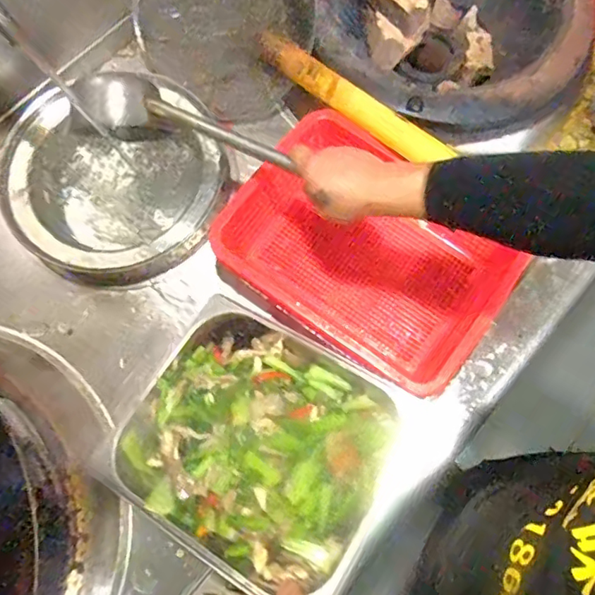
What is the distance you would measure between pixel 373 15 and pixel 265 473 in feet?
2.390

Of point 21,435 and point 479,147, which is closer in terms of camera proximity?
point 21,435

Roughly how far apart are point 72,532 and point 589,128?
2.950 feet

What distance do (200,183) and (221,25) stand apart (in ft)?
0.973

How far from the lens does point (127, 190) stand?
773mm

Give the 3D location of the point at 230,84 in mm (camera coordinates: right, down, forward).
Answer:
(-106, -349, 895)

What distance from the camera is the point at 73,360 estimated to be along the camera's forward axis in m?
0.772

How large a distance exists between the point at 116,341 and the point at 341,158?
0.418m

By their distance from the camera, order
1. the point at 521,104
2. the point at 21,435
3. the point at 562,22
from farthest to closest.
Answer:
the point at 562,22 > the point at 521,104 > the point at 21,435

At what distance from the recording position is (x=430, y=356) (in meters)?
0.727

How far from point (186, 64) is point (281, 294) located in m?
0.460

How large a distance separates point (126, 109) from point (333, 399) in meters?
0.447

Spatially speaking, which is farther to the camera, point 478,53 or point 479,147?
point 478,53

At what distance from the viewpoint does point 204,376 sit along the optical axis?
25.53 inches

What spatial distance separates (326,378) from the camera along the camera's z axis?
2.190 feet

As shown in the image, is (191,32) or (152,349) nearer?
(152,349)

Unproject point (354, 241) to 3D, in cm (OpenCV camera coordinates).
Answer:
(8.3, -8.0, 76.1)

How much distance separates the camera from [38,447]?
0.663m

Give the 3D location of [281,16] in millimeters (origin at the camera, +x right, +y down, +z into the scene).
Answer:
(-20, -411, 793)

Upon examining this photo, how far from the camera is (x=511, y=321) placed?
27.16 inches

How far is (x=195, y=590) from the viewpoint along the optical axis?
682mm

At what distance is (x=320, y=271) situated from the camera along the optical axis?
757 mm

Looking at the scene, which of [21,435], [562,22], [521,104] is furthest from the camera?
[562,22]
